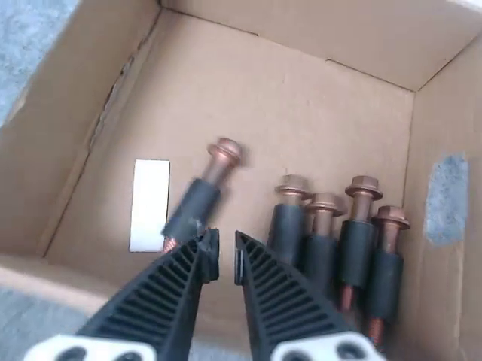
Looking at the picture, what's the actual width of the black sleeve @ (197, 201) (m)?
0.017 m
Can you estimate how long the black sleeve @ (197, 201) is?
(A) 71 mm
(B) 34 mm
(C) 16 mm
B
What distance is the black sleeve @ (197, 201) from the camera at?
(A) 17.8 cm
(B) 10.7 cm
A
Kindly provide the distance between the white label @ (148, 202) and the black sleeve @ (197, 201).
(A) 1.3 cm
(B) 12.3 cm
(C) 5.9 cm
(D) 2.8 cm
D
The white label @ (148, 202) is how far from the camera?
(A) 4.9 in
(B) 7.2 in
B
